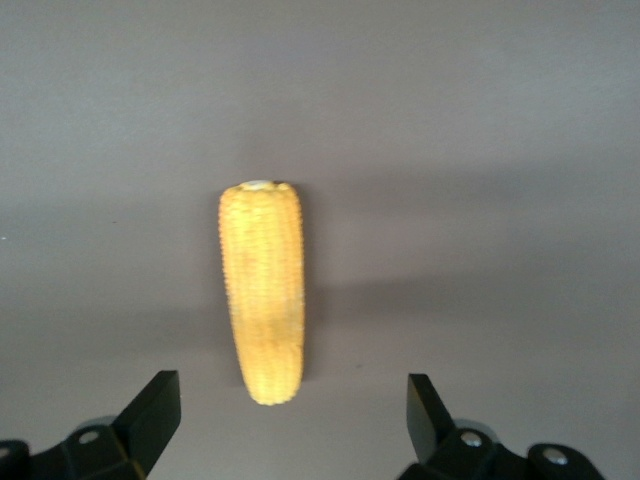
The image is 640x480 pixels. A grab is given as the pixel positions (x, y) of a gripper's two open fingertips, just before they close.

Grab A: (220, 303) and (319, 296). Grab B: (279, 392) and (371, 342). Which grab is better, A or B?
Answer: A

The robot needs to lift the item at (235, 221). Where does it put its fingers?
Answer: [[217, 292], [318, 289]]

